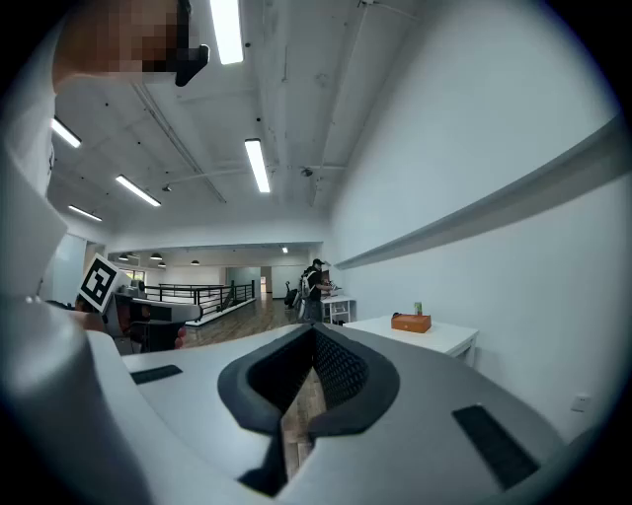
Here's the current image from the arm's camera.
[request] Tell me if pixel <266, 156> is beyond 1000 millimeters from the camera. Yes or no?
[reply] yes
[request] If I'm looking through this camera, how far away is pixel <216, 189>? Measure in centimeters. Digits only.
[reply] 301.6
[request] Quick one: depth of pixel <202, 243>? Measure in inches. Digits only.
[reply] 128.9
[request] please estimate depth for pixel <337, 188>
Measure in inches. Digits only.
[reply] 116.1
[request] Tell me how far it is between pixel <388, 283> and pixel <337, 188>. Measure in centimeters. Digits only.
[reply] 215.0
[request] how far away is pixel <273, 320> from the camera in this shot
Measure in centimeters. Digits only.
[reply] 391.7
